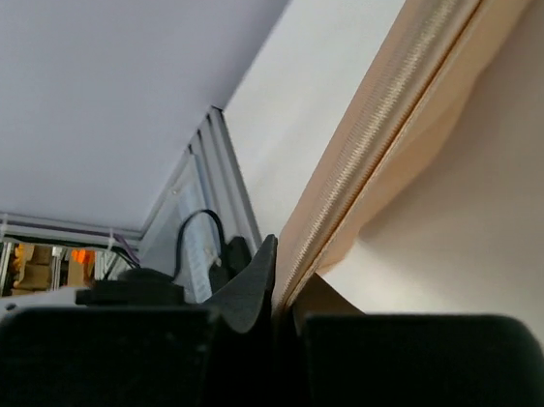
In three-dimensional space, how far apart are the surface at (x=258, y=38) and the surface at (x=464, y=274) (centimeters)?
It's about 37.6 centimeters.

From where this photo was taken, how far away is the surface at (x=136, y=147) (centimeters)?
It's about 53.7 centimeters away.

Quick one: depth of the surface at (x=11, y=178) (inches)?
About 20.1 inches from the camera.

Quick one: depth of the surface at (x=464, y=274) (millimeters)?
The surface at (x=464, y=274) sits about 205 millimeters away.

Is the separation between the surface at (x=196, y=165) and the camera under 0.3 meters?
no

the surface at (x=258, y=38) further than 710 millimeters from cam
no

